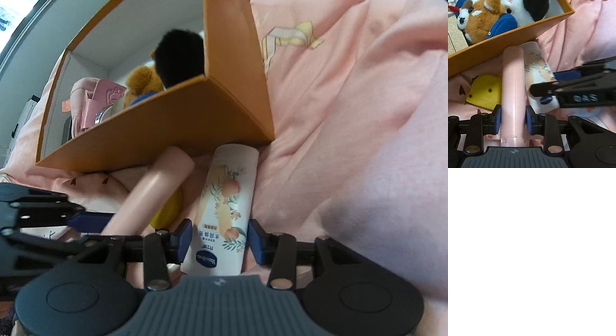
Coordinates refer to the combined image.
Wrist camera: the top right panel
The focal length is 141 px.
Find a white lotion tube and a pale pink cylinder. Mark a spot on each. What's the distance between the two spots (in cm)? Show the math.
White lotion tube: pixel (536, 65), depth ≈ 21.9 cm
Pale pink cylinder: pixel (512, 77), depth ≈ 15.8 cm
Offset in the image plane ≈ 4.0 cm
Depth offset = 21.9 - 15.8 = 6.1 cm
Total distance = √(offset in the image plane² + depth offset²) = √(4.0² + 6.1²) = 7.3 cm
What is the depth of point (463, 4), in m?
0.156
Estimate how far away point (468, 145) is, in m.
0.063
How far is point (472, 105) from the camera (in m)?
0.204
